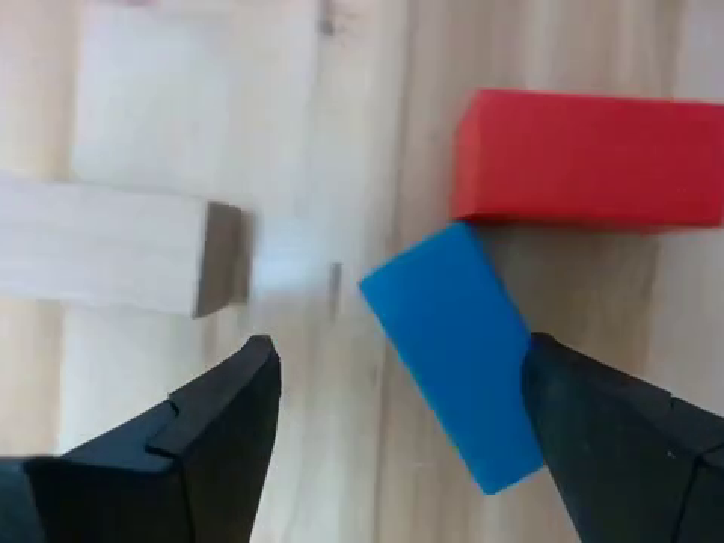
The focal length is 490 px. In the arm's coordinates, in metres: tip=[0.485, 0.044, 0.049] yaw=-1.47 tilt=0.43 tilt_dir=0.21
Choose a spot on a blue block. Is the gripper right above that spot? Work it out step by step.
Blue block: at (435, 294)
Where the gripper would land: (399, 360)
Gap right in the picture ≈ 0.009 m
Gap up in the picture ≈ 0.015 m
Picture right, in the arm's axes = (cos(yaw), sin(yaw)) = (cos(-1.47), sin(-1.47)) = (0.101, -0.995)
Picture up, in the arm's axes = (-sin(yaw), cos(yaw)) = (0.995, 0.101)
Move = gap right × picture right + gap up × picture up = 0.009 × (0.101, -0.995) + 0.015 × (0.995, 0.101) = (0.016, -0.007) m
Goal = tip + move = (0.485, 0.044) + (0.016, -0.007) = (0.501, 0.037) m
Distance to move = √(0.016² + (-0.007)²) = 0.017 m
Lined up (within 0.02 m)? 0.017 < 0.02, so yes
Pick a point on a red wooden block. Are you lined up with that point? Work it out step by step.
Red wooden block: at (593, 160)
Where the gripper would land: (399, 360)
Gap right in the picture ≈ 0.046 m
Gap up in the picture ≈ 0.046 m
Picture right, in the arm's axes = (cos(yaw), sin(yaw)) = (cos(-1.47), sin(-1.47)) = (0.101, -0.995)
Picture up, in the arm's axes = (-sin(yaw), cos(yaw)) = (0.995, 0.101)
Move = gap right × picture right + gap up × picture up = 0.046 × (0.101, -0.995) + 0.046 × (0.995, 0.101) = (0.050, -0.041) m
Goal = tip + move = (0.485, 0.044) + (0.050, -0.041) = (0.535, 0.003) m
Distance to move = √(0.050² + (-0.041)²) = 0.065 m
Lined up (within 0.02 m)? 0.065 ≥ 0.02, so no
